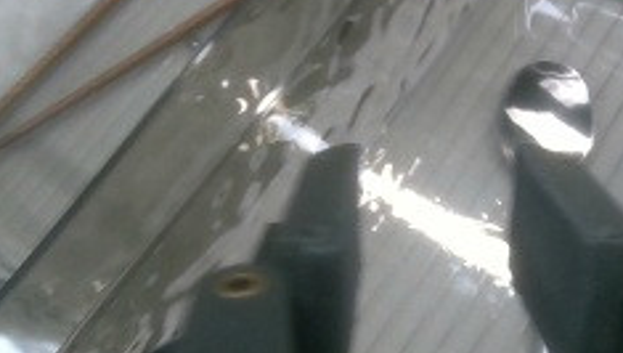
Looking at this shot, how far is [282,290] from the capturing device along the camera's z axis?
6.9 cm

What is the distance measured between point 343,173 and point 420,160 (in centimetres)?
14.7

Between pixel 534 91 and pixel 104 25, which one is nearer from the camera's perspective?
pixel 534 91

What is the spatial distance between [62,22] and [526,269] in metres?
0.295

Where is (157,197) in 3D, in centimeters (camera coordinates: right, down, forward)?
(-5.1, 0.7, 20.4)

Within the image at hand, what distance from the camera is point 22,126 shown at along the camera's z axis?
30.0 centimetres

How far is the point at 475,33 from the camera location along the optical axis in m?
0.251

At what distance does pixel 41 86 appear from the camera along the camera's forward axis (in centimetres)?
30.8

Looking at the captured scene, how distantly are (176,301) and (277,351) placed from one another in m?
0.139

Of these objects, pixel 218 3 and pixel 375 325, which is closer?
pixel 375 325

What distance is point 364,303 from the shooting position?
0.220m

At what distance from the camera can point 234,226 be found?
0.644 feet

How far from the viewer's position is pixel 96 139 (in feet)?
0.936

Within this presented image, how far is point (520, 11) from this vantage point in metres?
0.249

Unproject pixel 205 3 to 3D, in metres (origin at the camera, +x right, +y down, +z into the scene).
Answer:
(-0.053, -0.089, 0.300)

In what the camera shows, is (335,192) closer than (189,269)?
Yes

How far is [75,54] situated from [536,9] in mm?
231
